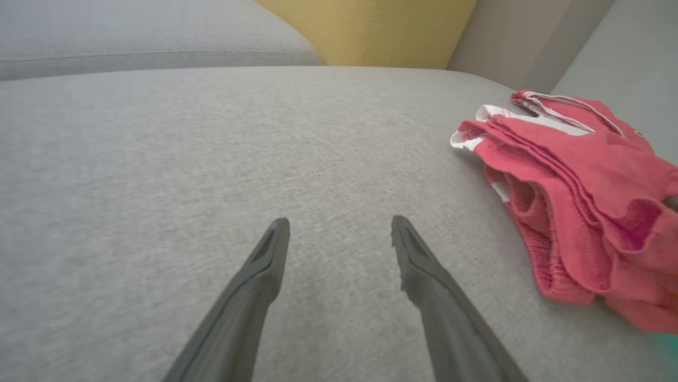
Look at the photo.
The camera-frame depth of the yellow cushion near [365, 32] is 49.5 cm.
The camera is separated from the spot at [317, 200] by 14.6 cm.
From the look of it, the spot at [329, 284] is 11.5 cm from the camera.
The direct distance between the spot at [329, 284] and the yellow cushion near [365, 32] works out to 53.1 cm.
